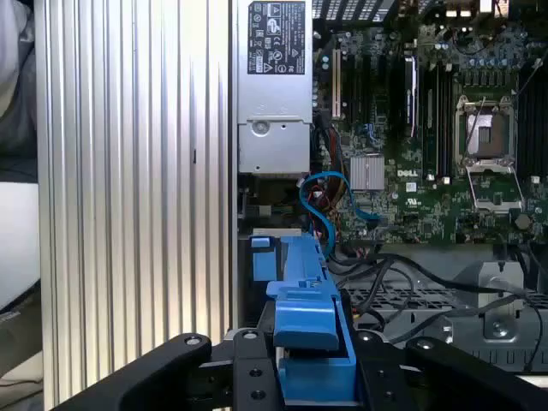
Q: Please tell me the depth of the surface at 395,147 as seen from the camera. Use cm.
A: 44.0 centimeters
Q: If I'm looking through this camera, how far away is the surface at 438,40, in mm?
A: 431 millimeters
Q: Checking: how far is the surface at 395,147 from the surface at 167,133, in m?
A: 0.305 meters
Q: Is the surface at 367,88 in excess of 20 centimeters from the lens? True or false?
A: true
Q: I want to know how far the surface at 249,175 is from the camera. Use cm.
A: 33.1 centimeters
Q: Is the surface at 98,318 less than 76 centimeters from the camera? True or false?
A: true
